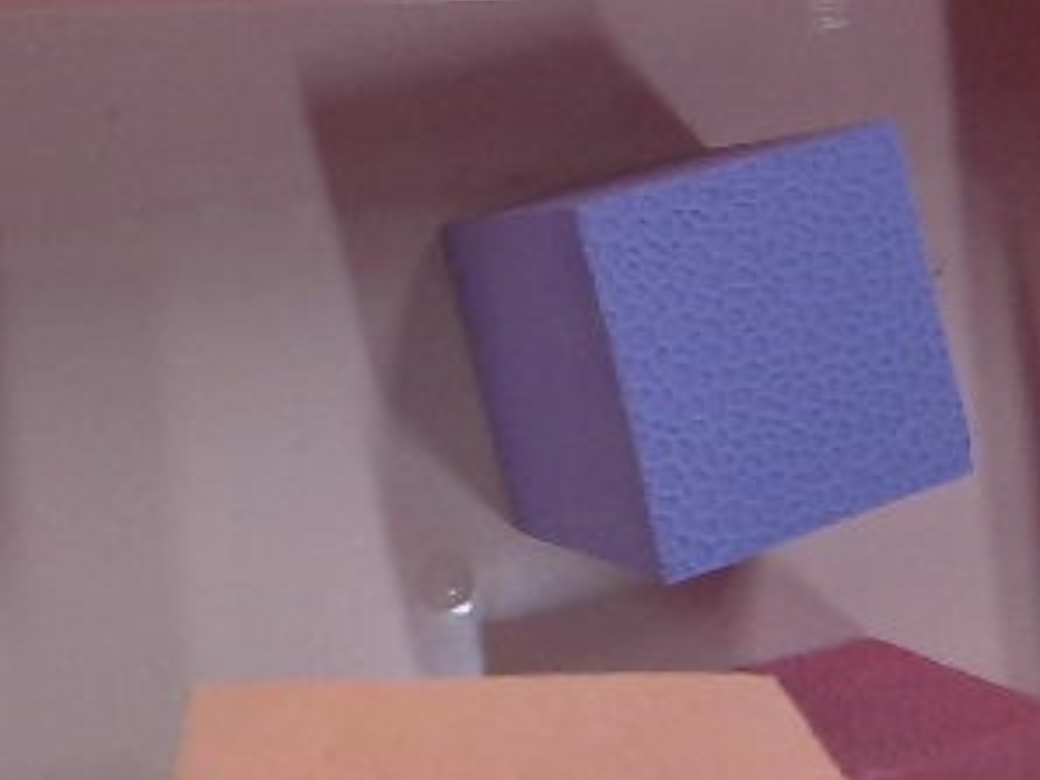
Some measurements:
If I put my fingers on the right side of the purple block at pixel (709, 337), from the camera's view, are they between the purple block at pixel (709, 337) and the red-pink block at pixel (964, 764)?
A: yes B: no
A

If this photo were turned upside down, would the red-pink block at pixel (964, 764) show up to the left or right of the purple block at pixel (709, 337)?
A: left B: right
A

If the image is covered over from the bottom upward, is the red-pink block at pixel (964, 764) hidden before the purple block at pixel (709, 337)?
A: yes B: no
A

